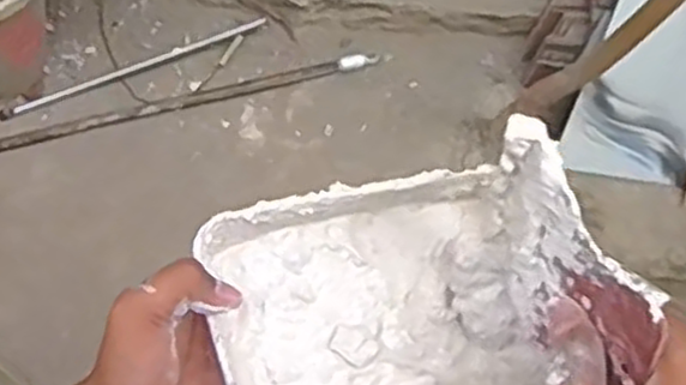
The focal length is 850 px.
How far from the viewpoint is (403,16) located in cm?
186.8

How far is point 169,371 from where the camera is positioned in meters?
0.391

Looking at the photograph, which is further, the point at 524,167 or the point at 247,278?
the point at 247,278

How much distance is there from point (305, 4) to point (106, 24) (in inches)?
16.69

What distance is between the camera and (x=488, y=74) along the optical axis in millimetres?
1912

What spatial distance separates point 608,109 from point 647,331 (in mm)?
1541

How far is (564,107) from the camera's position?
1824mm

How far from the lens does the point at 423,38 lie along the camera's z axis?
1906mm

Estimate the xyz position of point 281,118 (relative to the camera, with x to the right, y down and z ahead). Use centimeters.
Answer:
(-13.1, -15.5, 179.7)

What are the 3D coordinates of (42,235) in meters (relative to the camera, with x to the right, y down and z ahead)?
(-0.587, 0.085, 1.604)

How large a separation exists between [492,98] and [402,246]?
1.461m

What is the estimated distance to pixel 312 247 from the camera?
45.4 cm

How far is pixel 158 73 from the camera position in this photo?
1.754m

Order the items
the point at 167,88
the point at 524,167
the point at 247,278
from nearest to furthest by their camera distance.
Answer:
1. the point at 524,167
2. the point at 247,278
3. the point at 167,88

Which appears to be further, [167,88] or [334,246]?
[167,88]

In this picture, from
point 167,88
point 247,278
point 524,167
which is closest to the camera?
point 524,167

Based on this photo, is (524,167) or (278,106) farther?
(278,106)

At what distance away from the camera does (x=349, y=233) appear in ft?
1.514

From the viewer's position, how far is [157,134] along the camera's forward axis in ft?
5.602

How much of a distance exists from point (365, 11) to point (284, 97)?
0.809 feet

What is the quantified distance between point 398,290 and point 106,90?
137.8 cm

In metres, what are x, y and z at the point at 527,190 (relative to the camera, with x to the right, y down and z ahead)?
(0.077, -0.001, 0.394)

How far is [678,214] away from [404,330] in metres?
1.636
